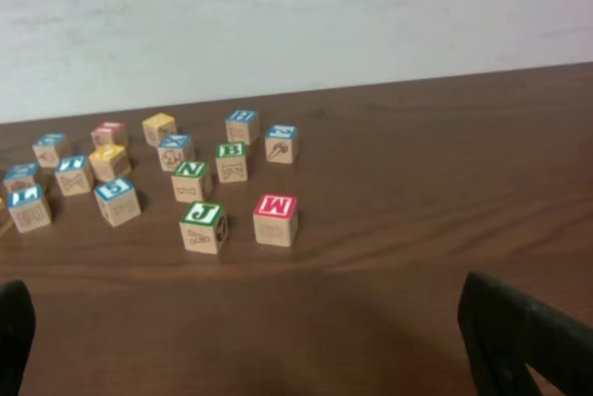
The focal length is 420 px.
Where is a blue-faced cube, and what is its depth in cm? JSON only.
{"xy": [282, 137], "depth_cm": 43.8}
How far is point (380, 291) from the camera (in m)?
0.294
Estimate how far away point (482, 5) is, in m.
0.549
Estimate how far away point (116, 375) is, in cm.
26.1
